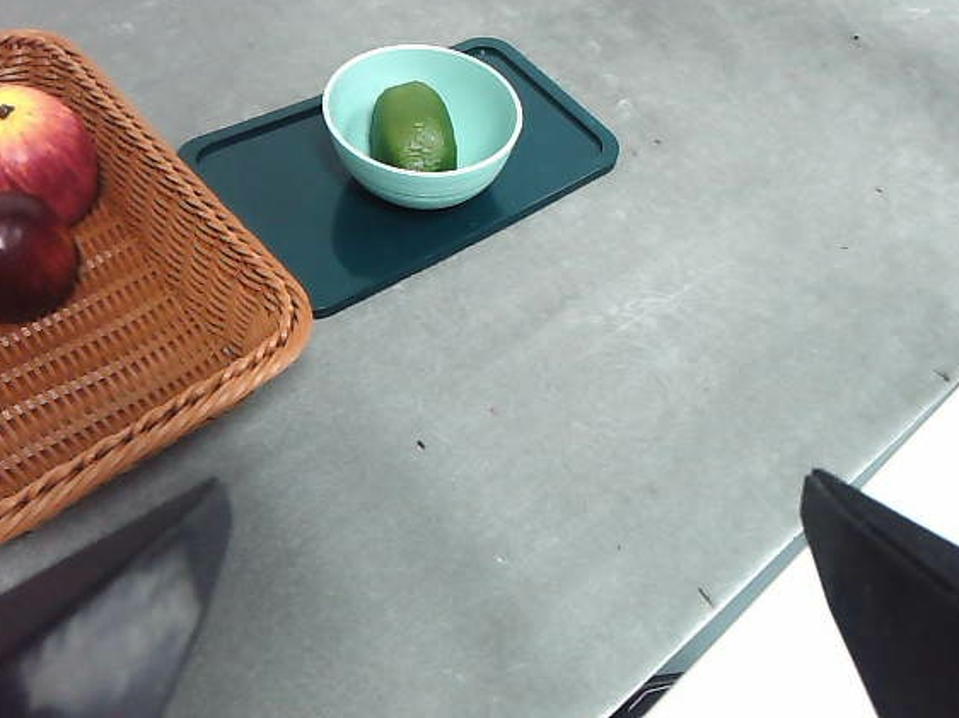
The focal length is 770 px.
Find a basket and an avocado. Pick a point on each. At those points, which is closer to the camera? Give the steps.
Basket: pixel (183, 316), depth ≈ 41.9 cm
Avocado: pixel (410, 121), depth ≈ 47.6 cm
Depths: 41.9 < 47.6
Closer: basket
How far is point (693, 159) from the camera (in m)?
0.566
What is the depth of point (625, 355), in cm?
45.3
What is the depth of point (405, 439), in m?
0.403
